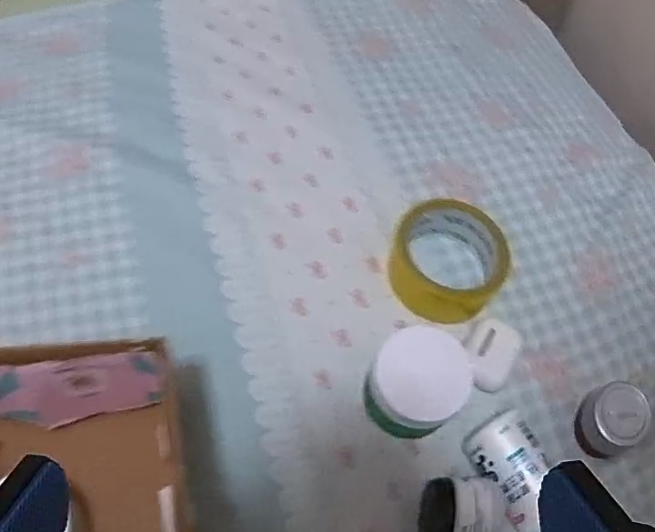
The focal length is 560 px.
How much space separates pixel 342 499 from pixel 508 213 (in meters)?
0.291

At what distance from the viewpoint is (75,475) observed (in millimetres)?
330

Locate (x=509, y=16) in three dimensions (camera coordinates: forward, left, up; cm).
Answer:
(67.9, -24.6, 34.0)

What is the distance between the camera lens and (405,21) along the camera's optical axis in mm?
630

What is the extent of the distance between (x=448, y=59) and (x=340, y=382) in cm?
40.3

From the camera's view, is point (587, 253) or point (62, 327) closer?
point (62, 327)

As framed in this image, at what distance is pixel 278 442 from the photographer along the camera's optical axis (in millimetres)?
363

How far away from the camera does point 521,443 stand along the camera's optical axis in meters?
0.338

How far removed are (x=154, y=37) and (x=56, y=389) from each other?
0.416 m

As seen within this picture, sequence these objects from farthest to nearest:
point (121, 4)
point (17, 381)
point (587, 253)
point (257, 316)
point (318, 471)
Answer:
point (121, 4), point (587, 253), point (257, 316), point (318, 471), point (17, 381)

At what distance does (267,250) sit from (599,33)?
2.209 feet

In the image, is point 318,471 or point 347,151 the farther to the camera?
point 347,151

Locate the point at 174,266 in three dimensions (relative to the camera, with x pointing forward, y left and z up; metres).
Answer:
(0.424, 0.118, 0.000)

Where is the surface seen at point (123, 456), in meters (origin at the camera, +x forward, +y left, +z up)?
(0.342, 0.137, -0.126)

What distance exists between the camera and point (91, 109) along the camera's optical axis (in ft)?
1.653

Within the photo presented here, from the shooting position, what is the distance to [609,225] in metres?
0.498

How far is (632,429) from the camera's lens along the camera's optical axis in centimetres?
35.6

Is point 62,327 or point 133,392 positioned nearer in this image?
point 133,392

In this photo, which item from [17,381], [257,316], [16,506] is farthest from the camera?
[257,316]

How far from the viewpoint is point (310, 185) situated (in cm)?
47.9

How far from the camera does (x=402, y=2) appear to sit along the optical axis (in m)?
0.652

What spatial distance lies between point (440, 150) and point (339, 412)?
273 mm

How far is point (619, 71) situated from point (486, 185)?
0.441 m
